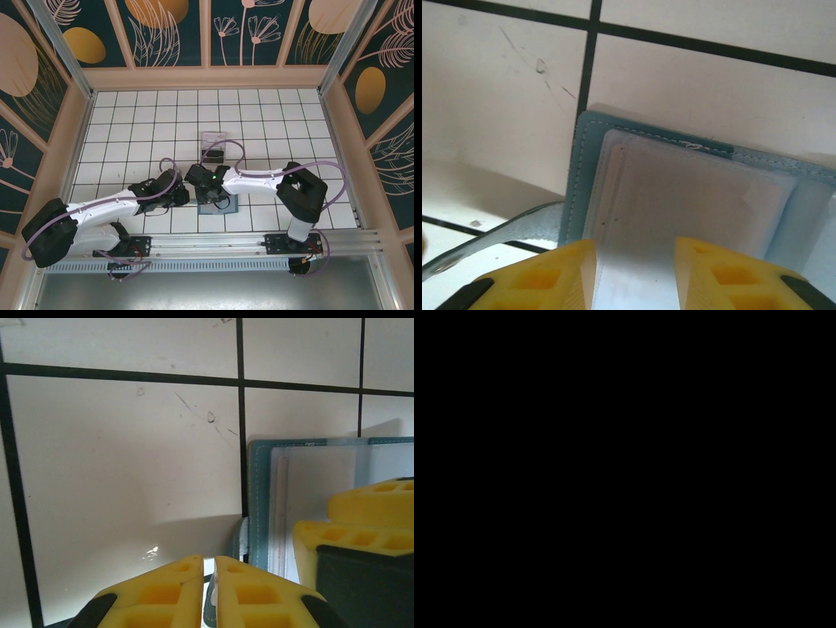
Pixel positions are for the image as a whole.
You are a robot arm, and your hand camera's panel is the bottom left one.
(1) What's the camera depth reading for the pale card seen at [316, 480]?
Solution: 15.5 centimeters
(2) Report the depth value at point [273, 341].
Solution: 13.7 centimeters
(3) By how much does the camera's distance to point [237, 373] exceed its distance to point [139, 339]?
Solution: 2.3 centimeters
